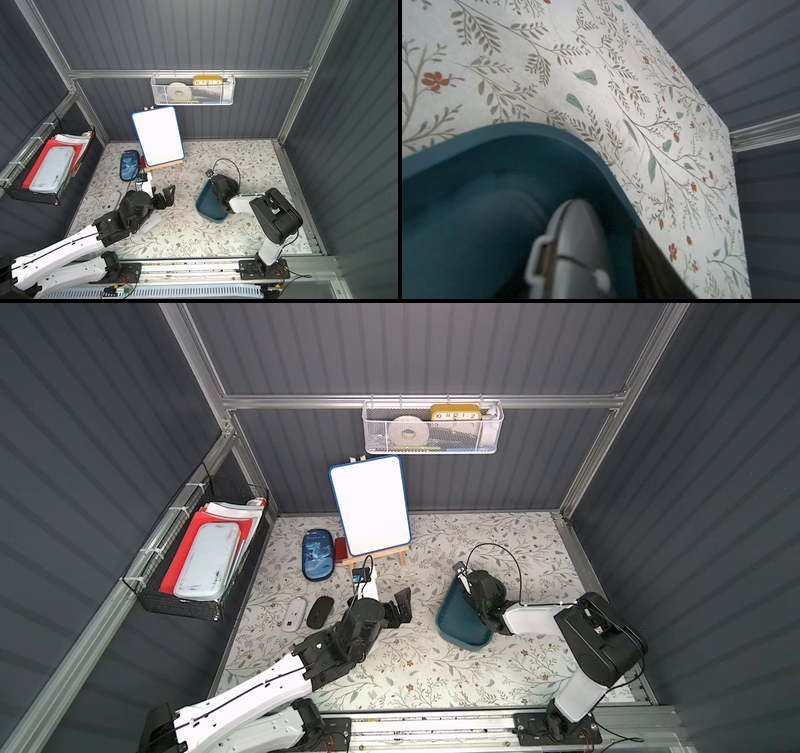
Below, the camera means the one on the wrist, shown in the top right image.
tool tip to the mouse at 569,249	25 mm.
